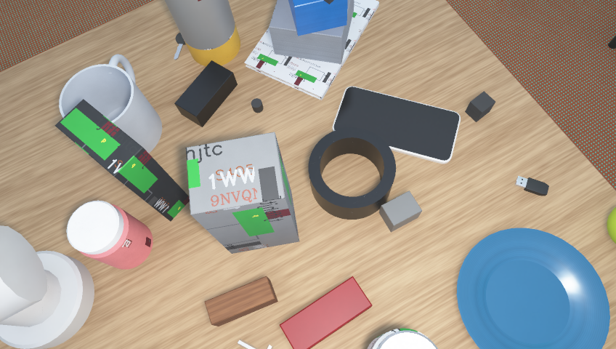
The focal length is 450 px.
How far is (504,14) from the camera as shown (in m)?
1.592

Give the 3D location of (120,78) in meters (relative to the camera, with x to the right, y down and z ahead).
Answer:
(-0.239, -0.122, 0.579)

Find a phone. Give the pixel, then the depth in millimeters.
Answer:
(401, 123), 600 millimeters

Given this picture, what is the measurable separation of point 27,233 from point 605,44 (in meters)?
1.728

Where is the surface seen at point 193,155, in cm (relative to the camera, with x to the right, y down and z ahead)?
(-10.6, -1.8, 42.1)

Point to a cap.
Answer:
[257,105]

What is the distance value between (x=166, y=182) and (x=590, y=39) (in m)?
1.579

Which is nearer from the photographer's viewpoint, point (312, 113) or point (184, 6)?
point (184, 6)

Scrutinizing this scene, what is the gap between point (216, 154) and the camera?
419 mm

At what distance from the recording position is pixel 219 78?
614 millimetres

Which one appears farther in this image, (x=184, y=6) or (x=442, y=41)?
(x=442, y=41)

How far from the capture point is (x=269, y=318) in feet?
1.728

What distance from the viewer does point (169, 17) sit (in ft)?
2.291

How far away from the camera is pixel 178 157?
61.0 cm

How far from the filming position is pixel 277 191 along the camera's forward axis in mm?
403

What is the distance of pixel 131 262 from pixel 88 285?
0.059m

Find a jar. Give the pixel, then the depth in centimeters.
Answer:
[109, 235], 47.4 centimeters

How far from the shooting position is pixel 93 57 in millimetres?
679

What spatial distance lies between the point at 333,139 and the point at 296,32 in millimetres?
156

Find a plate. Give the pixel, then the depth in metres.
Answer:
(531,294), 0.516 metres

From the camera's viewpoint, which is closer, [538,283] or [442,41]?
[538,283]
